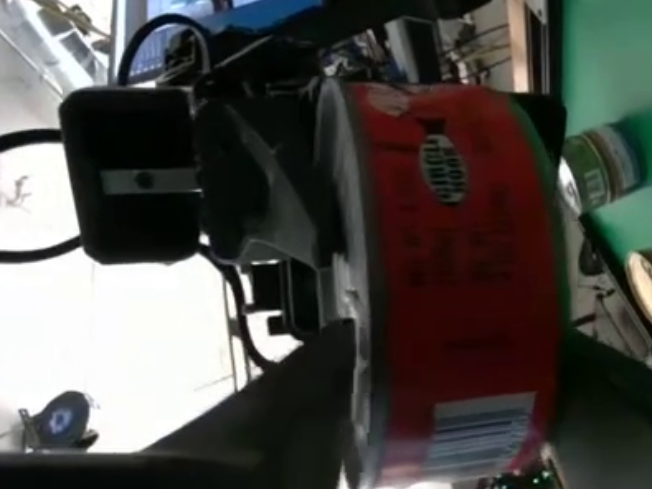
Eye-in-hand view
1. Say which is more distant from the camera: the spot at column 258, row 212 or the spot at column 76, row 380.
the spot at column 76, row 380
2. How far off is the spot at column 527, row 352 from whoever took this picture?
8 centimeters
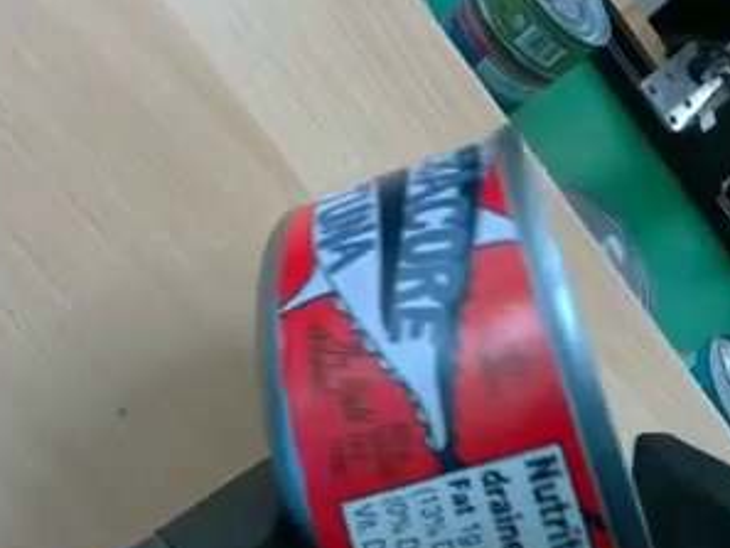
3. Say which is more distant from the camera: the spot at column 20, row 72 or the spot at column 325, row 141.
the spot at column 325, row 141
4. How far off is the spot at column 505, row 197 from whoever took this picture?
8 centimeters
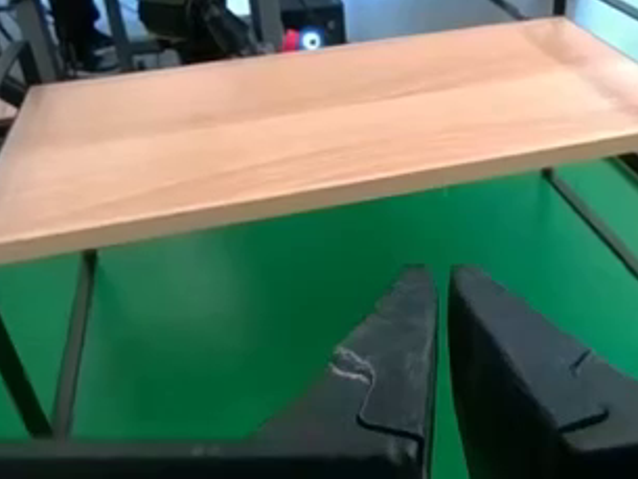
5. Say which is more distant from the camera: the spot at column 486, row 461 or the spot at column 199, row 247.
the spot at column 199, row 247
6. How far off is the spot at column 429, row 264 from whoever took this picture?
50 centimeters
